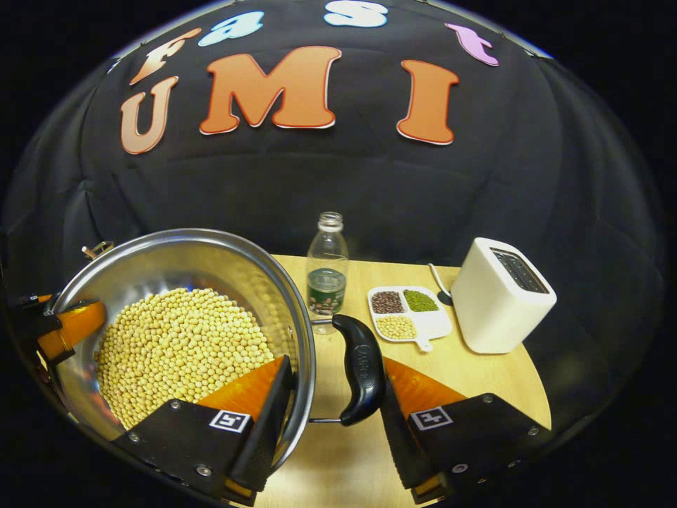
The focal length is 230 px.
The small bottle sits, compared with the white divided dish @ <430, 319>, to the left in the photo.
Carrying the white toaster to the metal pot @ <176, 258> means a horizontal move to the left in the frame.
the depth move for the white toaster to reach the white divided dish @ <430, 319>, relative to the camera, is farther
